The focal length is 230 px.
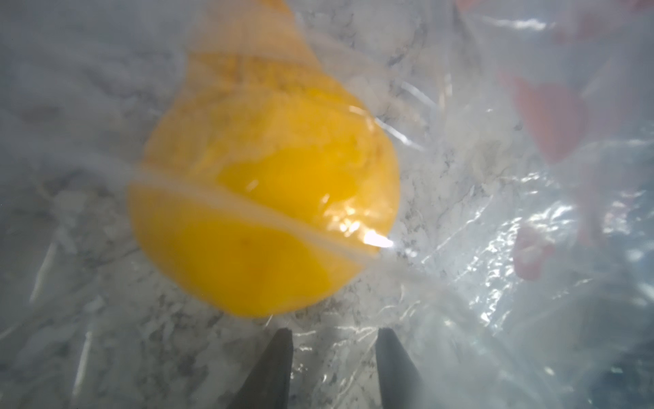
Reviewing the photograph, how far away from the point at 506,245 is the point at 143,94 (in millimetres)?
246

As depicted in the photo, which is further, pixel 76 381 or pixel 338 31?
pixel 338 31

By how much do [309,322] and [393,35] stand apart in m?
0.179

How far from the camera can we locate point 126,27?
0.291ft

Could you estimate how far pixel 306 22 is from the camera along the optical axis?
0.125m

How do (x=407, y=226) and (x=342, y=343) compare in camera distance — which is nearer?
(x=342, y=343)

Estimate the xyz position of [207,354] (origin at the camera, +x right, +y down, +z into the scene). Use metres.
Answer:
(-0.045, 0.051, 0.085)

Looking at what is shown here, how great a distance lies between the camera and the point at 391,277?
0.132m

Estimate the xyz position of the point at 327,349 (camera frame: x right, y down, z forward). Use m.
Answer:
(-0.001, 0.062, 0.107)

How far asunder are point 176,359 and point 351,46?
0.550 ft

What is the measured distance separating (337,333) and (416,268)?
2.46 inches

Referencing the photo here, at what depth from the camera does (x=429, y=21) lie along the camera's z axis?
0.182 m

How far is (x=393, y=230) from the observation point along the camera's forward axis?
137 millimetres

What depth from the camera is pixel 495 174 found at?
0.638 ft

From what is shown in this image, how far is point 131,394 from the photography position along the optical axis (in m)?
0.074

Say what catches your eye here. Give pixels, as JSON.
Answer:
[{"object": "pear", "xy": [269, 212]}]

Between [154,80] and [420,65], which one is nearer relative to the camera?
[154,80]

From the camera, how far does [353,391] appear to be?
4.33 inches
